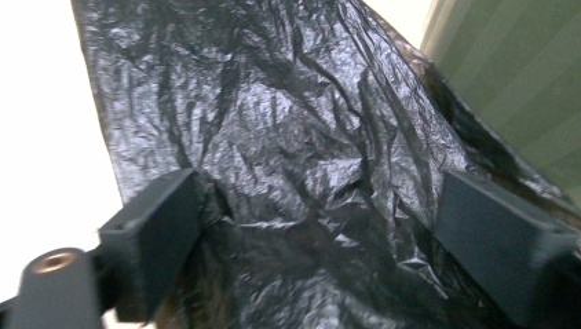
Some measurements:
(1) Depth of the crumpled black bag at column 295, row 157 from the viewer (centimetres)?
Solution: 10.6
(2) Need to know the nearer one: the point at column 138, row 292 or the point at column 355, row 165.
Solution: point at column 138, row 292
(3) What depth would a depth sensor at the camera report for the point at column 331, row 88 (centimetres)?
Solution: 11.9
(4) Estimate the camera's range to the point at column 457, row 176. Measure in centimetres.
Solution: 8.4
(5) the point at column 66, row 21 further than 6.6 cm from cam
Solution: yes
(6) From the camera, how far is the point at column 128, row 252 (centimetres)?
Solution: 6.1
